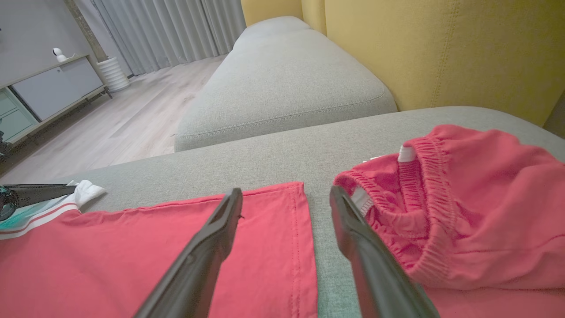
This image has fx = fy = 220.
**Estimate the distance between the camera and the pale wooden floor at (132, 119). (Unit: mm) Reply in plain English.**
It's 1741 millimeters away.

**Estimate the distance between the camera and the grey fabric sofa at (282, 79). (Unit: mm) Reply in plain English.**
It's 572 millimeters away.

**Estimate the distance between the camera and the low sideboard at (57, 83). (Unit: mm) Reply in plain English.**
It's 1873 millimeters away.

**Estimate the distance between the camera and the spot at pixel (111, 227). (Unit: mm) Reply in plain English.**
It's 225 millimeters away.

